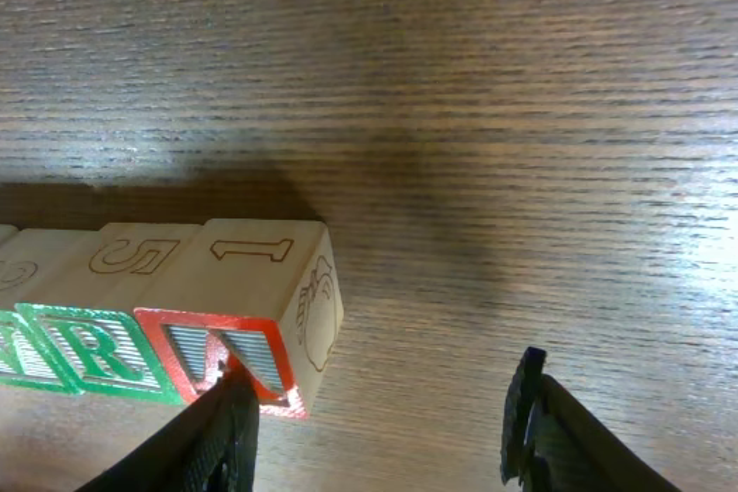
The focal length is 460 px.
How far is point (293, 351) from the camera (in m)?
0.085
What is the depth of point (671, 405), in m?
0.111
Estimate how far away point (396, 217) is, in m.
0.097
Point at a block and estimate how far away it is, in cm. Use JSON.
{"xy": [252, 299], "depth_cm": 8.3}
